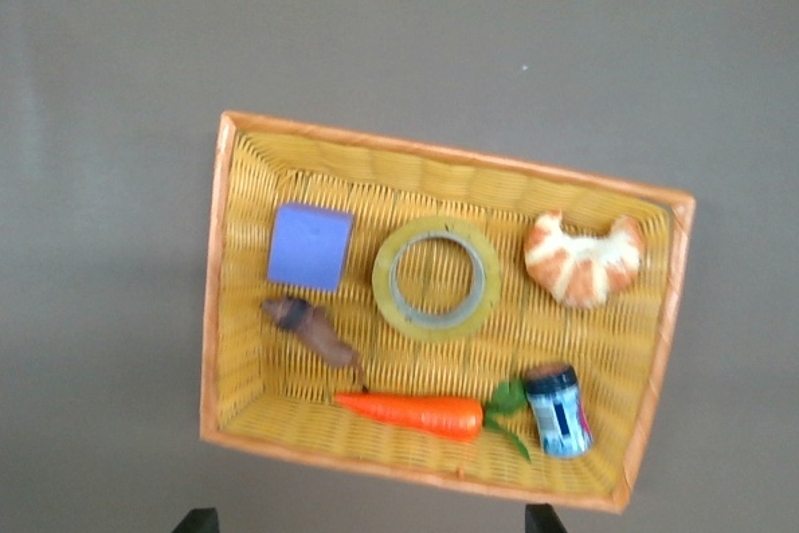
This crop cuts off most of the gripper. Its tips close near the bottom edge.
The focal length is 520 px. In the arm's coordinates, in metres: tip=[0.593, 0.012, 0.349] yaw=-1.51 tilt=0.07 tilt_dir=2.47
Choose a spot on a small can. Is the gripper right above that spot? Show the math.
Small can: at (553, 392)
Where the gripper would land: (408, 335)
Offset right in the image ≈ 0.130 m
Offset up in the image ≈ -0.054 m
Image right, in the arm's axes = (cos(yaw), sin(yaw)) = (cos(-1.51), sin(-1.51)) = (0.061, -0.998)
Image up, in the arm's axes = (-sin(yaw), cos(yaw)) = (0.998, 0.061)
Move = offset right × image right + offset up × image up = 0.130 × (0.061, -0.998) + (-0.054) × (0.998, 0.061) = (-0.046, -0.133) m
Goal = tip + move = (0.593, 0.012) + (-0.046, -0.133) = (0.547, -0.121) m
Length of the move = √((-0.046)² + (-0.133)²) = 0.141 m
Lined up (within 0.02 m)? 0.141 ≥ 0.02, so no
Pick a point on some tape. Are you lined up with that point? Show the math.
Tape: at (451, 325)
Where the gripper would land: (408, 335)
Offset right in the image ≈ 0.039 m
Offset up in the image ≈ 0.009 m
Image right, in the arm's axes = (cos(yaw), sin(yaw)) = (cos(-1.51), sin(-1.51)) = (0.061, -0.998)
Image up, in the arm's axes = (-sin(yaw), cos(yaw)) = (0.998, 0.061)
Move = offset right × image right + offset up × image up = 0.039 × (0.061, -0.998) + 0.009 × (0.998, 0.061) = (0.011, -0.038) m
Goal = tip + move = (0.593, 0.012) + (0.011, -0.038) = (0.604, -0.026) m
Length of the move = √(0.011² + (-0.038)²) = 0.040 m
Lined up (within 0.02 m)? 0.040 ≥ 0.02, so no
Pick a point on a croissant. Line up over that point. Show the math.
Croissant: at (580, 269)
Where the gripper would land: (408, 335)
Offset right in the image ≈ 0.148 m
Offset up in the image ≈ 0.057 m
Image right, in the arm's axes = (cos(yaw), sin(yaw)) = (cos(-1.51), sin(-1.51)) = (0.061, -0.998)
Image up, in the arm's axes = (-sin(yaw), cos(yaw)) = (0.998, 0.061)
Move = offset right × image right + offset up × image up = 0.148 × (0.061, -0.998) + 0.057 × (0.998, 0.061) = (0.066, -0.144) m
Goal = tip + move = (0.593, 0.012) + (0.066, -0.144) = (0.659, -0.132) m
Length of the move = √(0.066² + (-0.144)²) = 0.158 m
Lined up to begin with (within 0.02 m)? 0.158 ≥ 0.02, so no
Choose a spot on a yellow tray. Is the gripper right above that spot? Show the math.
Yellow tray: at (266, 406)
Where the gripper would land: (408, 335)
Offset right in the image ≈ -0.137 m
Offset up in the image ≈ -0.072 m
Image right, in the arm's axes = (cos(yaw), sin(yaw)) = (cos(-1.51), sin(-1.51)) = (0.061, -0.998)
Image up, in the arm's axes = (-sin(yaw), cos(yaw)) = (0.998, 0.061)
Move = offset right × image right + offset up × image up = -0.137 × (0.061, -0.998) + (-0.072) × (0.998, 0.061) = (-0.080, 0.132) m
Goal = tip + move = (0.593, 0.012) + (-0.080, 0.132) = (0.513, 0.144) m
Length of the move = √((-0.080)² + 0.132²) = 0.154 m
Lined up (within 0.02 m)? 0.154 ≥ 0.02, so no
